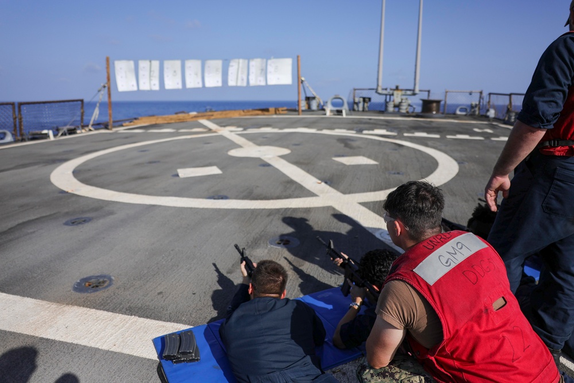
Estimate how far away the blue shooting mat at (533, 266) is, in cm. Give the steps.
Endpoints: (536, 255), (536, 280)
Actual span ≈ 28.3 cm
Apparent span = 280 − 255 = 25 px
Focal length ≈ 370 px
Distance = focal length × actual span ÷ apparent span = 370 × 28.3 ÷ 25 = 418.8 cm
